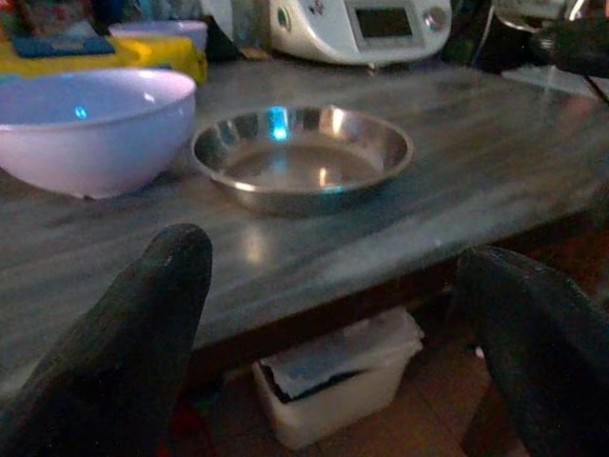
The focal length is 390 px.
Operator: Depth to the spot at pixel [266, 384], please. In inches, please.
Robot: Approximately 27 inches
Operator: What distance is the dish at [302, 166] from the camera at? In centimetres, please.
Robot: Approximately 29 centimetres
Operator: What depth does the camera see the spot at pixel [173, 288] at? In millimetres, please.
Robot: Approximately 76 millimetres
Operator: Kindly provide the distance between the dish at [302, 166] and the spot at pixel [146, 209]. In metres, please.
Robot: Approximately 0.12 metres
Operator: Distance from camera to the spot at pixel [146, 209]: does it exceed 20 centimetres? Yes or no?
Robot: Yes
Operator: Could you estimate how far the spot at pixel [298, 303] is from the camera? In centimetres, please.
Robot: Approximately 19 centimetres
